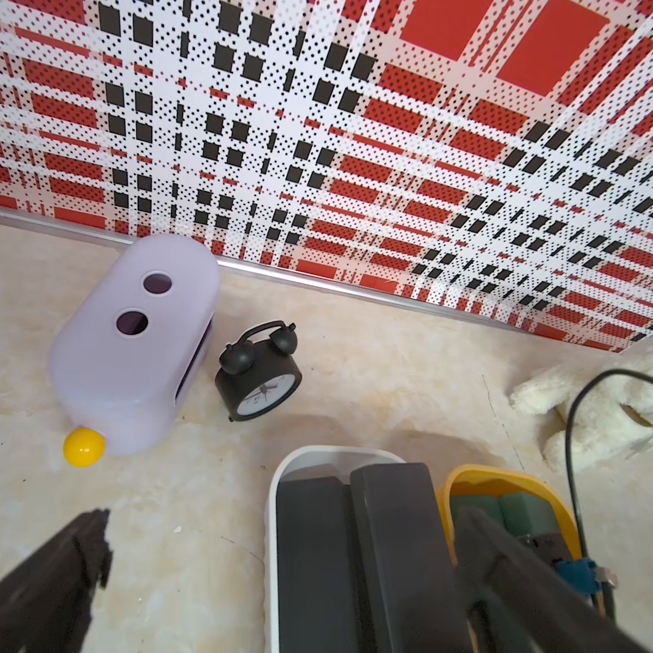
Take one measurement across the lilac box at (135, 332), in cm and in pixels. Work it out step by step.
Physical size ≈ 19.4 cm
Edges: (92, 428), (180, 235)
Size in pixels = √((180 − 92)² + (428 − 235)²) = 212 px
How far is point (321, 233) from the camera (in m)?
0.561
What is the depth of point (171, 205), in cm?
52.0
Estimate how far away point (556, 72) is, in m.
0.383
